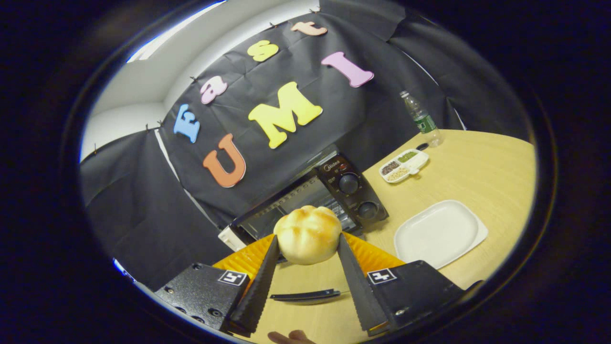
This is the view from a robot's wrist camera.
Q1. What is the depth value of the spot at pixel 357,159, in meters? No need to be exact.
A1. 0.74 m

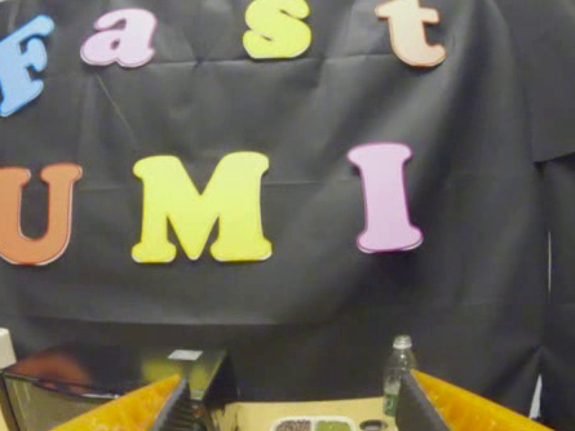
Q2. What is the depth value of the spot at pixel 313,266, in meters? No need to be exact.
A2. 1.00 m

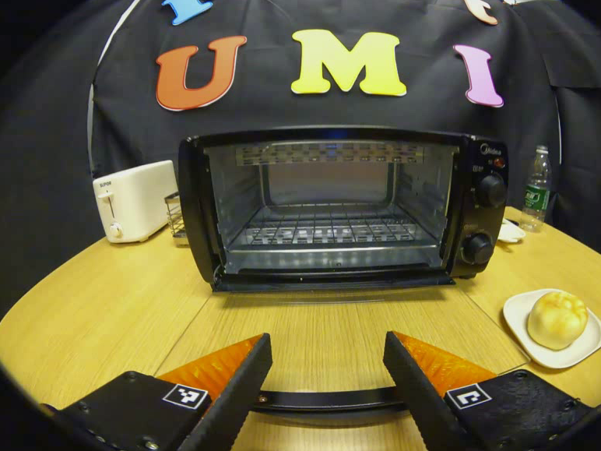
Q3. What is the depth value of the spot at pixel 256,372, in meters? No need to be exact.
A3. 0.11 m

